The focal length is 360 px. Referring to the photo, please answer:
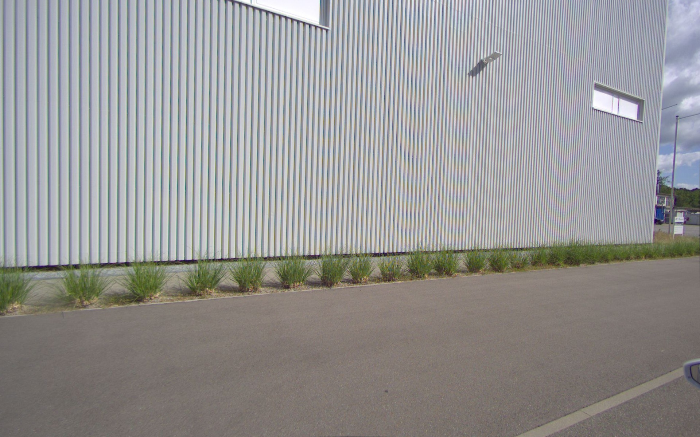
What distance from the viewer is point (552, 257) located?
9907 millimetres

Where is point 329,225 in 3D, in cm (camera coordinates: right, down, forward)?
(-60, 10, 925)

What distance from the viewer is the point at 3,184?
6.13 m

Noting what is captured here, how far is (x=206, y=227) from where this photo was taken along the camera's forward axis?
7775 millimetres

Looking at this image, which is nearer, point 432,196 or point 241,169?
point 241,169

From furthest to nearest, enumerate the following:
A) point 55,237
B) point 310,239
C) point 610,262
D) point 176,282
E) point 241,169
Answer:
point 610,262 > point 310,239 > point 241,169 > point 55,237 > point 176,282

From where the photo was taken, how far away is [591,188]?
1516 cm

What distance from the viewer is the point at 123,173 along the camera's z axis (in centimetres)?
702

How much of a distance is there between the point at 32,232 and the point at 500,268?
9623mm

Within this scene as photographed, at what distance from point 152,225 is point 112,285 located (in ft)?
6.16

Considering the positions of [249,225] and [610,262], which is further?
[610,262]

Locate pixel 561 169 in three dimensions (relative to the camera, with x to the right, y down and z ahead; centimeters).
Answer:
(819, -193, 1406)

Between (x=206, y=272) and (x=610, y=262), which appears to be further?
(x=610, y=262)

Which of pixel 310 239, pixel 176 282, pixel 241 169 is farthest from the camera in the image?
pixel 310 239

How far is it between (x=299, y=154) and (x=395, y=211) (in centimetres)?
319

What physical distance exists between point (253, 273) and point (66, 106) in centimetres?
453

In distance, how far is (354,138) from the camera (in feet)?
31.0

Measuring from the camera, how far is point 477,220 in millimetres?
11876

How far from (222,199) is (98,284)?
3.30 meters

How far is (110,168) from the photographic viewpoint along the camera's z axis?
689 cm

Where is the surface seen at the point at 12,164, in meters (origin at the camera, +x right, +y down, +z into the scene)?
(-5.86, -0.94, 6.18)

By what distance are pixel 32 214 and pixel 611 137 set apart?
19.7 meters

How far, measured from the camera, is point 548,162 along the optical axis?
13572mm
